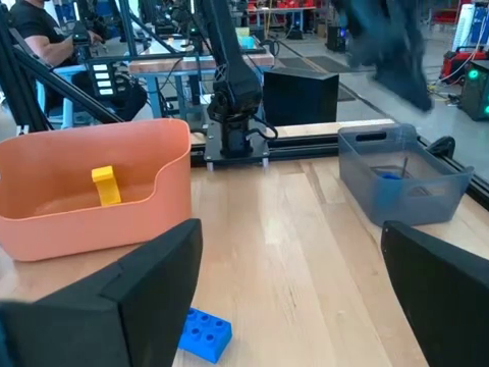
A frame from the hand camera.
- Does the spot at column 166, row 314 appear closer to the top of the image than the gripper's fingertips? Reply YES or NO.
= NO
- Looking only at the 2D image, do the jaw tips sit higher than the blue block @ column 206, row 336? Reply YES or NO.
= YES
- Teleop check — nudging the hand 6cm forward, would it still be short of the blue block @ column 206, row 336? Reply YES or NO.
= YES
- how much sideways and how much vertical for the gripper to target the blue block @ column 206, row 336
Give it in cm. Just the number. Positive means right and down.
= [-6.1, +17.9]
